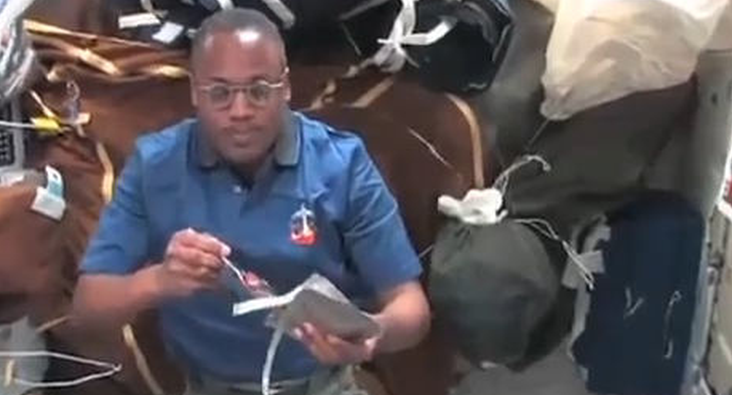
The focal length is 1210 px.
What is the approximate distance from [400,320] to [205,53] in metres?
0.50

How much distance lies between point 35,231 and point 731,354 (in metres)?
1.22

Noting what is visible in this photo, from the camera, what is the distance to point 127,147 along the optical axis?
2299mm

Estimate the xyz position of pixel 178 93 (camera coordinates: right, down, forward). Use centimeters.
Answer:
(-36, -20, 233)

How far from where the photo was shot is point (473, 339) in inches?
88.9

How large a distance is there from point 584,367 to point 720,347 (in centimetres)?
41

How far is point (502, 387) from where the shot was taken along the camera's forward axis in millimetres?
2738

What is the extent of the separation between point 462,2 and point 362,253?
60 centimetres

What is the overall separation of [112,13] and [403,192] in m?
0.66

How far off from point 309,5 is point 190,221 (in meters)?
0.51

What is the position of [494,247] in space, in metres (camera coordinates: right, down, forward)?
(0.24, 0.09, 2.23)

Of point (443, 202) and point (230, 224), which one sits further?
point (443, 202)

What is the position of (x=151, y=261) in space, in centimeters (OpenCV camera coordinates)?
(-34, 10, 193)

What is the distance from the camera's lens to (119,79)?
230 cm

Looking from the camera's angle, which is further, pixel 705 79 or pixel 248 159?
pixel 705 79

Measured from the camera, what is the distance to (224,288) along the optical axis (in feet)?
5.95

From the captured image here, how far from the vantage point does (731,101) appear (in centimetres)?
218

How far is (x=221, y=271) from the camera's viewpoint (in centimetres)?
171

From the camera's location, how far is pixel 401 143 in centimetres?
234

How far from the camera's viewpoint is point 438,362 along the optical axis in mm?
2432

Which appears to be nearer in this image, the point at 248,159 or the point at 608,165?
the point at 248,159
